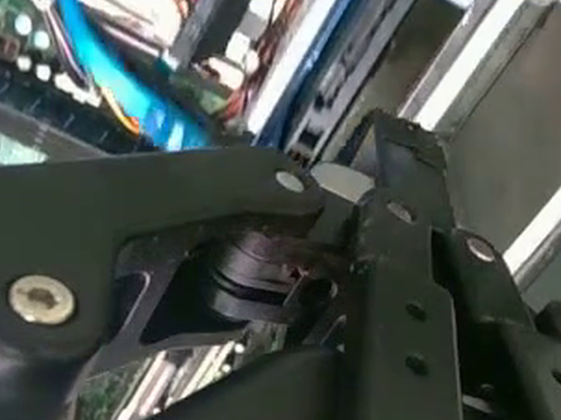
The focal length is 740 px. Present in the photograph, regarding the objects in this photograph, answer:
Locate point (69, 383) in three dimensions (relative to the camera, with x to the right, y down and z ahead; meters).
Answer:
(-0.020, 0.016, 0.070)

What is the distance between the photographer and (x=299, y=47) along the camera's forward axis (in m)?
0.195

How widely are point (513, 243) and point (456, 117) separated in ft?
0.535

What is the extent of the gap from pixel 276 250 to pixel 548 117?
18.9 cm

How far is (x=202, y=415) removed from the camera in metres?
0.072

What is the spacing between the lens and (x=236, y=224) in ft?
0.335

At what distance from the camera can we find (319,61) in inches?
7.80

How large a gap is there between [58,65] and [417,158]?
240 millimetres

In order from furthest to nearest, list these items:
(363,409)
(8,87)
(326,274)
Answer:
(8,87), (326,274), (363,409)

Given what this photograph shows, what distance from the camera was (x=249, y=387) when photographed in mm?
77

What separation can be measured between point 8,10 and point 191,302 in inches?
10.68

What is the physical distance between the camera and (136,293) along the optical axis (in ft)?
0.320

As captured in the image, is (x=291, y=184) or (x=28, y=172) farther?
(x=291, y=184)

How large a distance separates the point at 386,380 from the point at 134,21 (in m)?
0.278

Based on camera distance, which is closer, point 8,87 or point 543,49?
point 543,49

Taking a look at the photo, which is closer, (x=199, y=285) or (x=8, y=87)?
(x=199, y=285)

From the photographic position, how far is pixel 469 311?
0.108 meters

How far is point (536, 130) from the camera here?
27.0 centimetres

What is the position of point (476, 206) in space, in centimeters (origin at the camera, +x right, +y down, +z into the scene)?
(7.9, -0.1, 29.0)

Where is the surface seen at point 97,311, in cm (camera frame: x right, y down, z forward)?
(-1.8, 1.0, 7.3)

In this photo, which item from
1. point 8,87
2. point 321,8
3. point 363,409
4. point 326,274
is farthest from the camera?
point 8,87

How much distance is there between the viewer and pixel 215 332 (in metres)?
0.110
